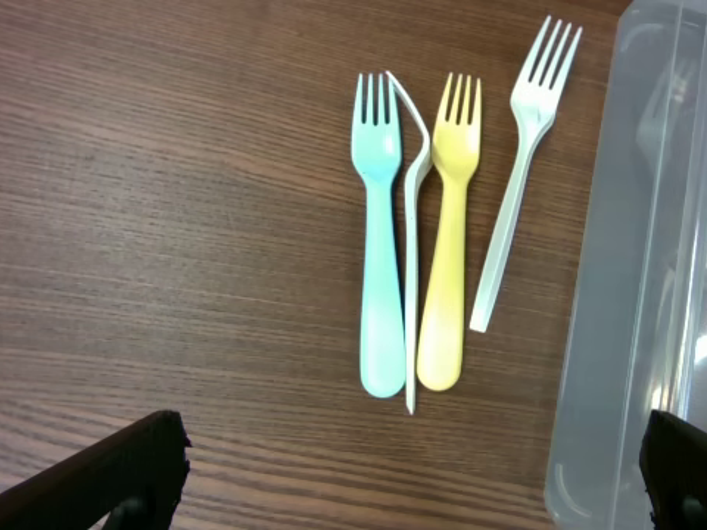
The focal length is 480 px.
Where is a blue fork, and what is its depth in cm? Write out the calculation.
Location: (377, 139)
Opposite edges: (375, 99), (380, 396)
Size in pixels = √((380 - 375)² + (396 - 99)²) = 297 px
Real size ≈ 15.1 cm
Depth = focal length × real size / size in pixels = 480 × 15.1 / 297 = 24.4 cm
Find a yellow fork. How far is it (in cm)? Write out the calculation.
Location: (455, 137)
Opposite edges: (439, 391), (461, 75)
Size in pixels = √((461 - 439)² + (391 - 75)²) = 317 px
Real size ≈ 16.5 cm
Depth = focal length × real size / size in pixels = 480 × 16.5 / 317 = 25.0 cm
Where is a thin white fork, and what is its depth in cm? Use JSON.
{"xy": [538, 89], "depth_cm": 26.1}
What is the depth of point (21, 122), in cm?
22.1
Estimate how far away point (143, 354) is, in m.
0.218
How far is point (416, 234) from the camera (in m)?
0.242
